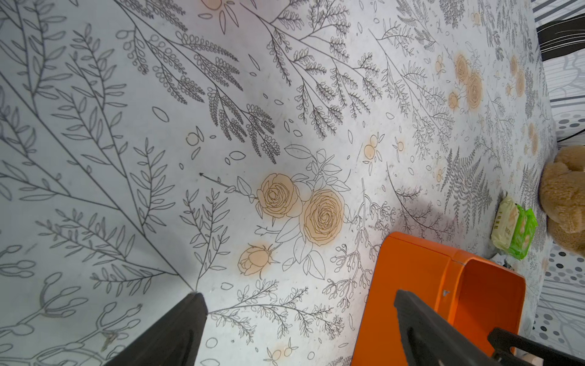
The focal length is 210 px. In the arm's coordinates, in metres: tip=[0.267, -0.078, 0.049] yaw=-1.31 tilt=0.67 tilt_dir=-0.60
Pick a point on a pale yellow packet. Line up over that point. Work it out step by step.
Pale yellow packet: at (506, 216)
Spot straight below the gripper: (261, 265)
Offset right in the picture ≈ 0.395 m
Offset up in the picture ≈ -0.010 m, ignoring height (the point only appears above the landing spot because of the viewpoint)
Picture right, in the arm's axes = (cos(yaw), sin(yaw)) = (cos(-1.31), sin(-1.31)) = (0.258, -0.966)
Picture up, in the arm's axes = (-sin(yaw), cos(yaw)) = (0.966, 0.258)
Move = offset right · picture right + offset up · picture up = 0.395 · (0.258, -0.966) + (-0.010) · (0.966, 0.258) = (0.092, -0.384) m
Target = tip + move = (0.267, -0.078) + (0.092, -0.384) = (0.359, -0.462) m
Length of the move = √(0.092² + (-0.384)²) = 0.395 m
Lined up before moving (within 0.02 m)? 0.395 ≥ 0.02, so no
